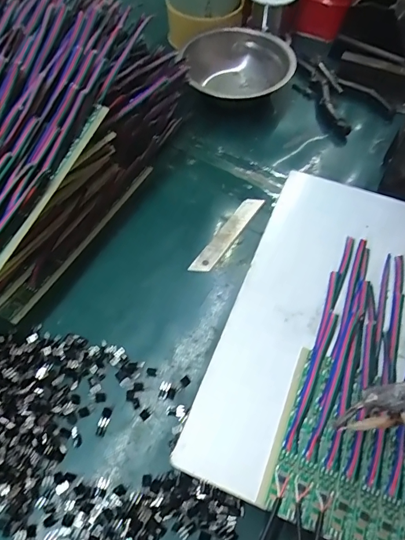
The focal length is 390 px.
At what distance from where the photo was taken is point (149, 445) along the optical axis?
0.887ft

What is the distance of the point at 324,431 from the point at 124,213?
0.252 metres

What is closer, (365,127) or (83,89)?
(83,89)

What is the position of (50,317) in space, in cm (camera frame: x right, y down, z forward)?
(-12.2, 3.8, 31.6)

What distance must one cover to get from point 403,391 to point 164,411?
0.518 feet

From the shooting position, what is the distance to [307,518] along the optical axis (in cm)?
21.9

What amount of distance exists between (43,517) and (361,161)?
0.415 meters

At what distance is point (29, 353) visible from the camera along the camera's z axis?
0.977ft

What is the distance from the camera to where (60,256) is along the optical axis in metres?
0.344

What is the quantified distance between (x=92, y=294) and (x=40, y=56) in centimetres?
18.6

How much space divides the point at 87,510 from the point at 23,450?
0.058m

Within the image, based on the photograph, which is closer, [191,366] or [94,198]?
[191,366]

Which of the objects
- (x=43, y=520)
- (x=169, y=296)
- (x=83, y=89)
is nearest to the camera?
(x=43, y=520)

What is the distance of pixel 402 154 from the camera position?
359 millimetres

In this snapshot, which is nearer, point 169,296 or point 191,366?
point 191,366

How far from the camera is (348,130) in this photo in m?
0.418

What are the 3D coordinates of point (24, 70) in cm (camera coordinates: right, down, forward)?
(-13.1, -14.7, 28.9)

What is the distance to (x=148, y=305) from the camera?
0.325m

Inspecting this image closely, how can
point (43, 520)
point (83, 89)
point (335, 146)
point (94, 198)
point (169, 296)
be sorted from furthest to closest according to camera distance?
point (335, 146) > point (94, 198) > point (169, 296) > point (83, 89) > point (43, 520)

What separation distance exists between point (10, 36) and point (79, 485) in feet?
1.077

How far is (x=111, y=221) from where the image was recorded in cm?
36.9

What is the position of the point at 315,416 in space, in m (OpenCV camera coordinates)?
(0.071, 0.092, 0.246)

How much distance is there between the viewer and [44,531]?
0.245 meters
